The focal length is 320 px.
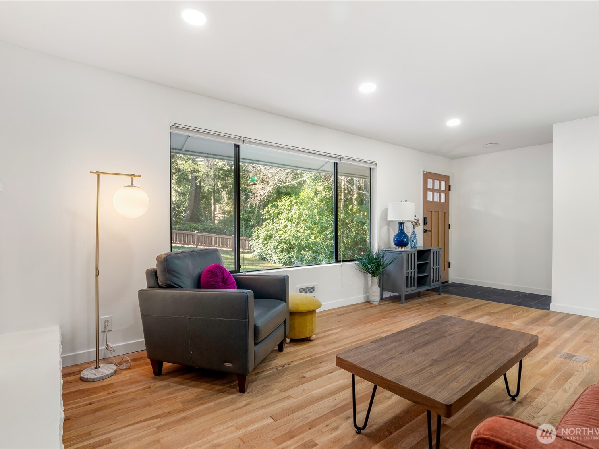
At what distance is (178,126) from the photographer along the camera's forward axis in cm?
306

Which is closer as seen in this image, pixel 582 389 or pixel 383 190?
pixel 582 389

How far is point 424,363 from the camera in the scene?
1.64m

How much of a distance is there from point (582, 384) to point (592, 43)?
2439mm

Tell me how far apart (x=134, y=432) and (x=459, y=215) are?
243 inches

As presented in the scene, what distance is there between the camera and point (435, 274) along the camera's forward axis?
5193 millimetres

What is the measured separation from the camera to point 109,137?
2.70 m

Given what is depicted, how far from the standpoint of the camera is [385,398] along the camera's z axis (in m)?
2.07

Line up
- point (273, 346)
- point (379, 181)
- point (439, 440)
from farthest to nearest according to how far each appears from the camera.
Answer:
point (379, 181) → point (273, 346) → point (439, 440)

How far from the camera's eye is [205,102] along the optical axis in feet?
10.6

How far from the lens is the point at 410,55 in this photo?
2.47 metres

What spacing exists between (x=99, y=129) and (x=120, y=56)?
615 millimetres

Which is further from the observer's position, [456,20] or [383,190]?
[383,190]

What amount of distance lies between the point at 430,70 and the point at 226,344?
2711 mm

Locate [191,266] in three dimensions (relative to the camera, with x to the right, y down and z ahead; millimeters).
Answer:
(-859, 338, 2516)

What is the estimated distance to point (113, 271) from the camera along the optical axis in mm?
2719

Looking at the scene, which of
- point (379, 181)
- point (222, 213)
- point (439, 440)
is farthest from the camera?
point (379, 181)

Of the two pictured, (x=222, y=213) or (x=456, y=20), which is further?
(x=222, y=213)

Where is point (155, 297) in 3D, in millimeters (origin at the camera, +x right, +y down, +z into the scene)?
(-1031, 520, 2258)

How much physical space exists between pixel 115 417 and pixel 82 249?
4.55 feet

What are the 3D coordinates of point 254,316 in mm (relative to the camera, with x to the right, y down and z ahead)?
(-323, 660, 2280)

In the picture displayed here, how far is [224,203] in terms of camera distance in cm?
348

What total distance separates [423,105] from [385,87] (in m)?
0.73
